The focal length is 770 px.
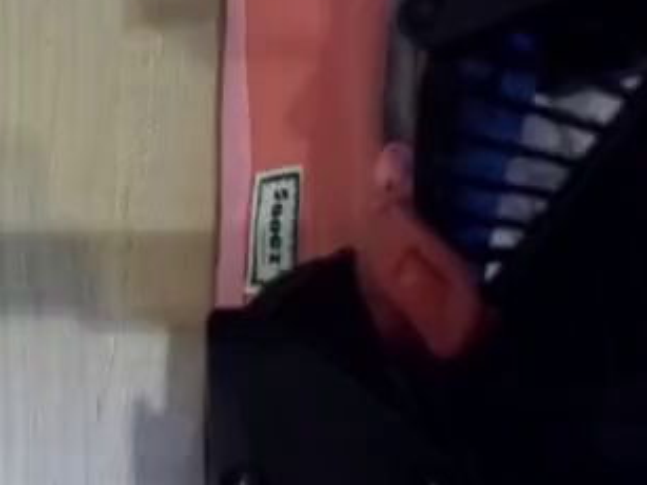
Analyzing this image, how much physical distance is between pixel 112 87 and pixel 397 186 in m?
0.130

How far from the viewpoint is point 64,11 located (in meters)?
0.266

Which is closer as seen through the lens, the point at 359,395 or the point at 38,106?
the point at 359,395

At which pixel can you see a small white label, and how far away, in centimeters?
(275,228), 21.3 centimeters

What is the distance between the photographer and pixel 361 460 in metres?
0.138

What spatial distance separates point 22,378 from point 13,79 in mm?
105

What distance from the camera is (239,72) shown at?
0.729 feet

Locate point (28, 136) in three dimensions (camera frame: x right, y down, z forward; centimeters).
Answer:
(-10.3, -3.8, 25.7)

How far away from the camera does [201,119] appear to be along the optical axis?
0.270 meters

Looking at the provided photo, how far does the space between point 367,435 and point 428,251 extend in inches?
1.78

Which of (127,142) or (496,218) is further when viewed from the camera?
(127,142)

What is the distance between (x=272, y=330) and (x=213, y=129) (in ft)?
0.410

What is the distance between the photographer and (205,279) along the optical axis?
262 mm

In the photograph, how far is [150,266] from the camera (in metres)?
0.259

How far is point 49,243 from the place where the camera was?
25.4cm

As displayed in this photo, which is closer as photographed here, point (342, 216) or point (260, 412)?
point (260, 412)

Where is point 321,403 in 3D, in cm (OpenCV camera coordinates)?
(-0.1, 3.1, 14.8)

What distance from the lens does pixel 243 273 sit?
21.7cm
